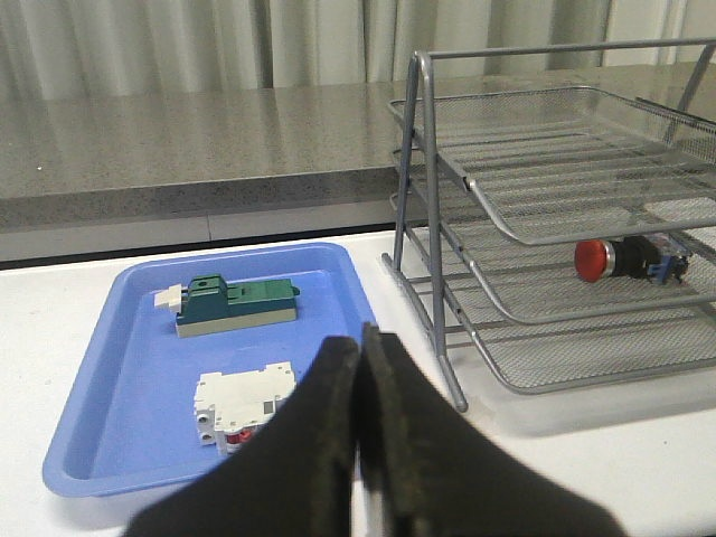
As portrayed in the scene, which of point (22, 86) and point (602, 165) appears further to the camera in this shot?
point (22, 86)

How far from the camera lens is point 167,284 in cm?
63.5

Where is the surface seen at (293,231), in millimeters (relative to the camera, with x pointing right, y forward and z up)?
(-90, 753, 17)

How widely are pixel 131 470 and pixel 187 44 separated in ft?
2.890

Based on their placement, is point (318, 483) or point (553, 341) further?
point (553, 341)

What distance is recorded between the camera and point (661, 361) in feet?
1.525

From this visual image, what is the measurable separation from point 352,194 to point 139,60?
2.103 ft

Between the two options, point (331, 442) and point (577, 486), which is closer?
point (331, 442)

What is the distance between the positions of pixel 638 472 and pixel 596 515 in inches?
15.64

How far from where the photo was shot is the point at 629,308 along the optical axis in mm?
403

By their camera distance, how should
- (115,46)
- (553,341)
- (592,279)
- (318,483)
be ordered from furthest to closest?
(115,46) > (553,341) > (592,279) > (318,483)

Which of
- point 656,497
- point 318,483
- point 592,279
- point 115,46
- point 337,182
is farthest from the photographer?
point 115,46

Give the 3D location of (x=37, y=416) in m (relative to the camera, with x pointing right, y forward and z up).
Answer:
(-0.270, 0.465, -0.145)

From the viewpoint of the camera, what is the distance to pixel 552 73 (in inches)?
49.57

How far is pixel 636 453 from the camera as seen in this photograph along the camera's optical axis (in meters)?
0.408

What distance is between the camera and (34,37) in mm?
1040

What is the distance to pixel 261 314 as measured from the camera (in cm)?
56.3

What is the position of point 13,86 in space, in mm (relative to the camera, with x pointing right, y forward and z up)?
(-697, 1118, 317)

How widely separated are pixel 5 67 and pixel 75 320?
2.556 feet

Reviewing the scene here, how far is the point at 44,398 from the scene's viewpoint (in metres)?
0.484

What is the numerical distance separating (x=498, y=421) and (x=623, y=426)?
0.096 m

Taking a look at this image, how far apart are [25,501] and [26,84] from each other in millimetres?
987

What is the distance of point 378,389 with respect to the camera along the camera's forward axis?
0.093 metres
